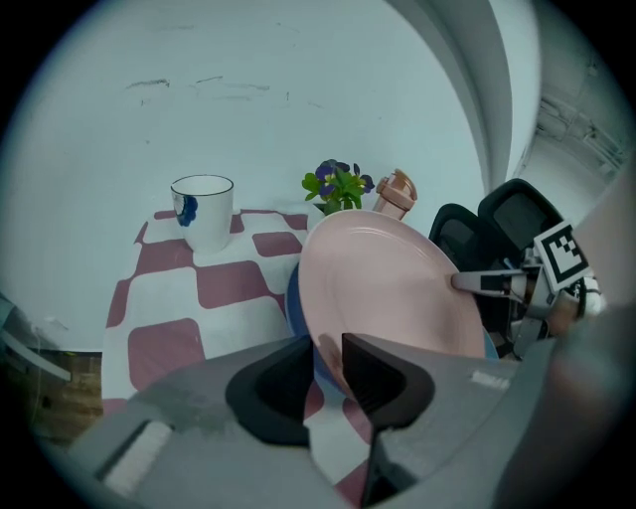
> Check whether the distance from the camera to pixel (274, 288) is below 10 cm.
no
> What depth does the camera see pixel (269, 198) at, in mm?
307 mm
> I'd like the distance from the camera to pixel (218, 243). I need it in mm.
181 mm
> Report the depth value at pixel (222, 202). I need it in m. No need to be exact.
0.15 m
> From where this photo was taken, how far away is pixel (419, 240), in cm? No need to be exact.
21 cm
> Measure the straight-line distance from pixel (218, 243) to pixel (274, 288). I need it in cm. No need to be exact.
10 cm
